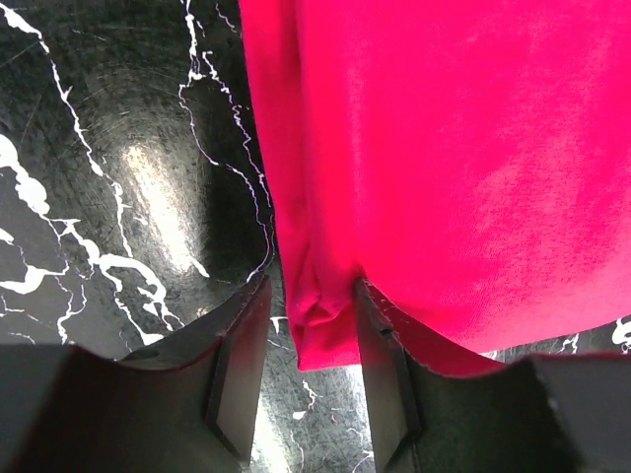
Aligning the TCP with the red cloth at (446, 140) requires a shift to the right.
In the pointing direction, the distance still to close between the jaws and the red cloth is 3.2cm.
